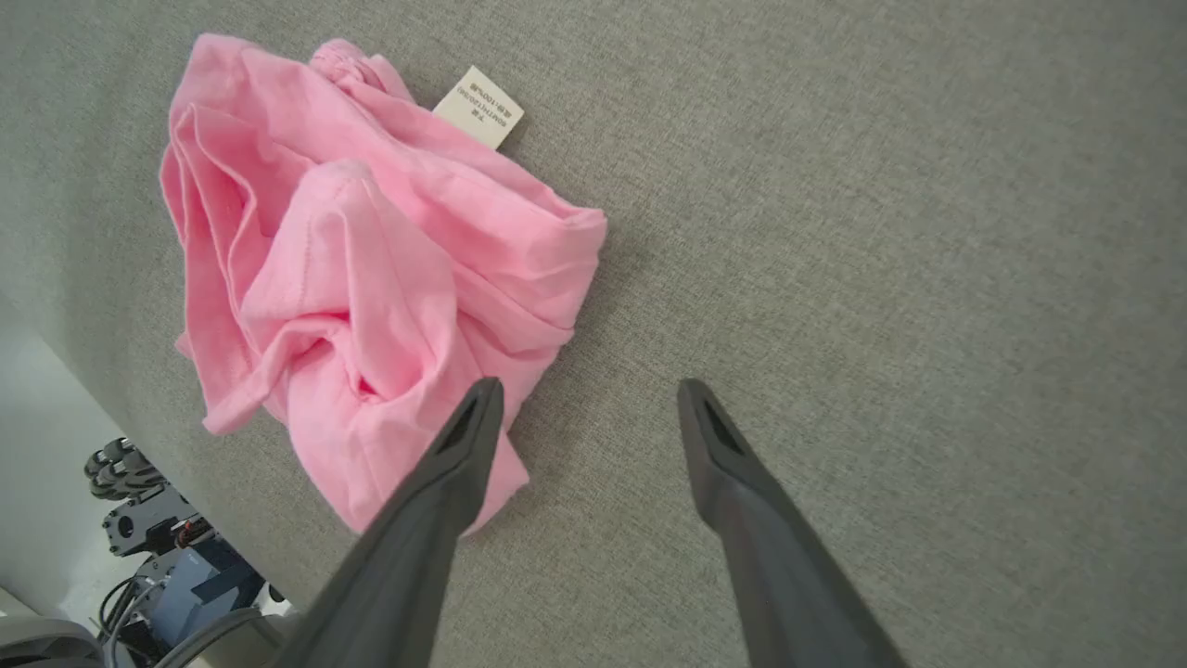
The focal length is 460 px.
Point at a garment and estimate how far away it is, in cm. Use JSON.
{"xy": [393, 261], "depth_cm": 13.4}
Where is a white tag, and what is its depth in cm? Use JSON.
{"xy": [476, 105], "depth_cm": 18.6}
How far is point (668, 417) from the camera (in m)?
0.18
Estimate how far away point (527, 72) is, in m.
0.20
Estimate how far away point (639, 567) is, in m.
0.18
